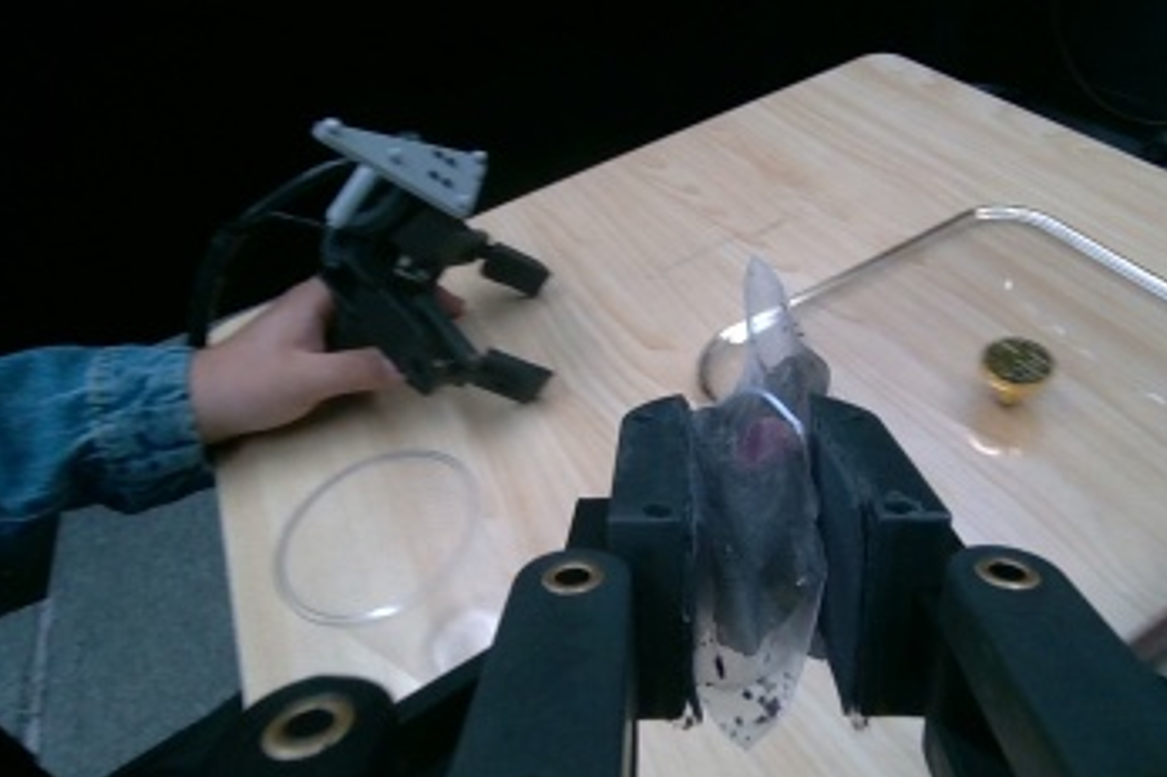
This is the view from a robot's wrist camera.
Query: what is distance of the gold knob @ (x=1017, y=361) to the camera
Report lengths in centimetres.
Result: about 34.3 centimetres
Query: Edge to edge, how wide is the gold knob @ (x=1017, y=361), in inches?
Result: about 1.2 inches
